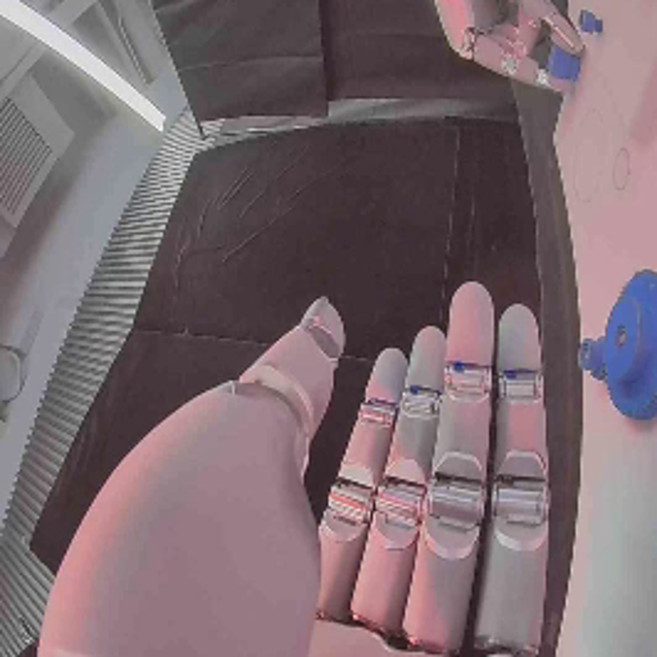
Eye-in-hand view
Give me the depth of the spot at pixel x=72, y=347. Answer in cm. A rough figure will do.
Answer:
123 centimeters
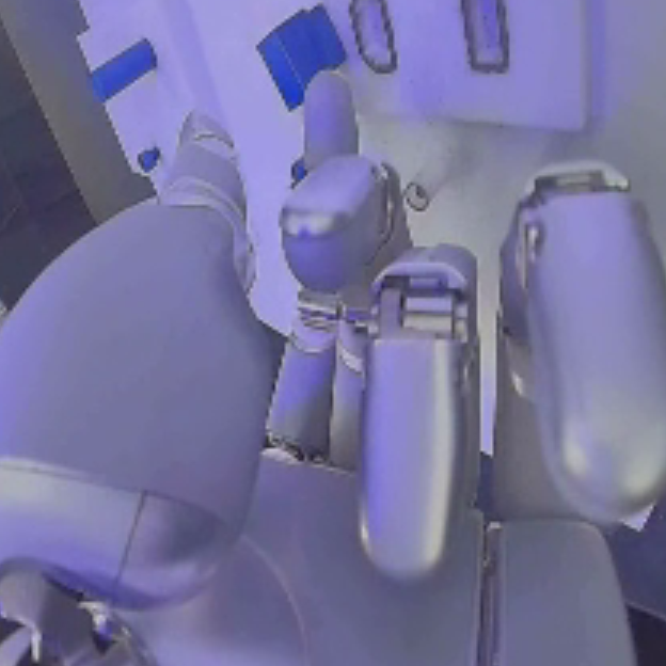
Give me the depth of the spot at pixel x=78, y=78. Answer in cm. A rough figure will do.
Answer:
34 centimeters
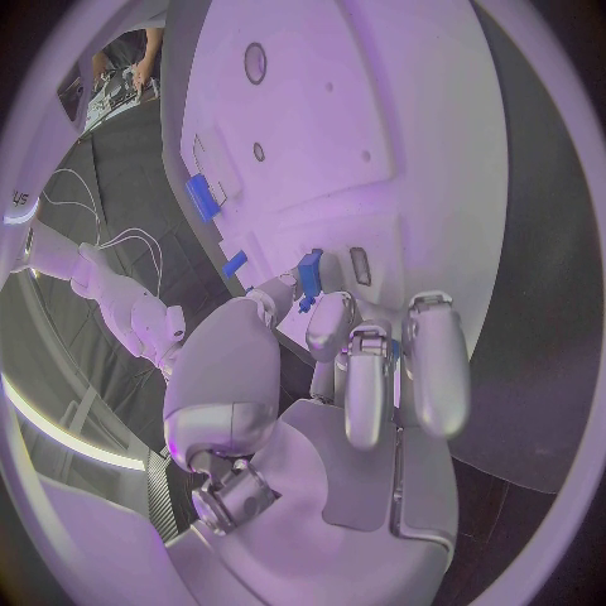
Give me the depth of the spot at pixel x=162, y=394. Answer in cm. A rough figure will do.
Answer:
88 centimeters
